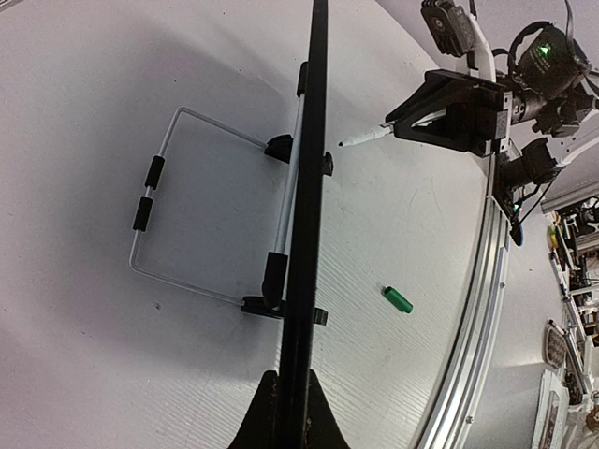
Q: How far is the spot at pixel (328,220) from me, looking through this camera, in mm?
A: Looks like 332mm.
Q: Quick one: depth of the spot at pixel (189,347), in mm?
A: Roughly 225mm.
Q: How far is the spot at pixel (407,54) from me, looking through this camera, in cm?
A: I'd say 58.2cm.
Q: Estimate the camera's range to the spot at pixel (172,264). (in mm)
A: It's 240mm away.
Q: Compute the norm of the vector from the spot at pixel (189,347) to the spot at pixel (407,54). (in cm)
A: Looks like 65.7cm.
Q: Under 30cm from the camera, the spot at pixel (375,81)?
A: Nope
